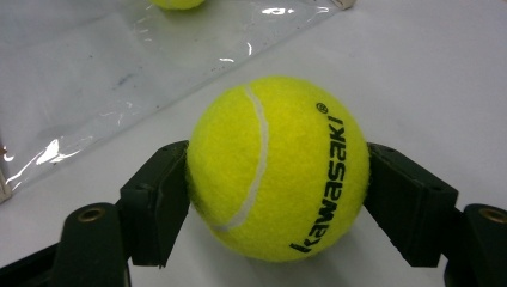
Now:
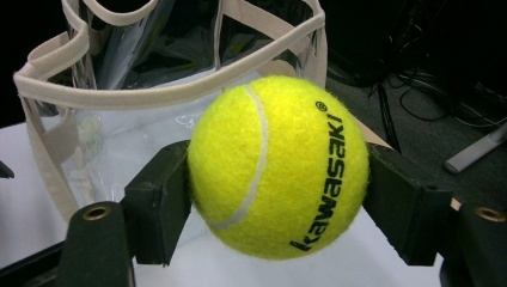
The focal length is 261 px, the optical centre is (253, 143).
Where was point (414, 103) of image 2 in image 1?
out of view
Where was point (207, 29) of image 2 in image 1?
out of view
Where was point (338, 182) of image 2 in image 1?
on the gripper
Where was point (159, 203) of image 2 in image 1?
on the gripper
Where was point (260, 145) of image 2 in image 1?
moved
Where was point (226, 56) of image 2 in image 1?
out of view
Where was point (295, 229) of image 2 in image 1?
moved
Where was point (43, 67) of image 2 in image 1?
out of view
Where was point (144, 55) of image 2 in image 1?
out of view
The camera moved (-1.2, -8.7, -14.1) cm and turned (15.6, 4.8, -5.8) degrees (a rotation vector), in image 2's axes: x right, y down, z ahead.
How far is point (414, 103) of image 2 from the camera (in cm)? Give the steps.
In image 1: out of view, so can't triangulate
Depth ≈ 146.6 cm
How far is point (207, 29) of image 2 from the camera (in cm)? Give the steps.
In image 1: out of view, so can't triangulate
Depth ≈ 35.4 cm
